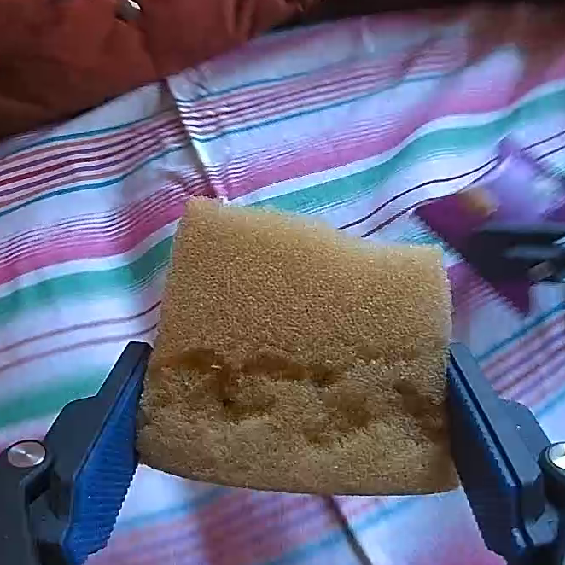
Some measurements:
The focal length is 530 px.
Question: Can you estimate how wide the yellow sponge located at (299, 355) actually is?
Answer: 6.1 cm

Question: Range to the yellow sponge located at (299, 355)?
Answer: 10.4 cm

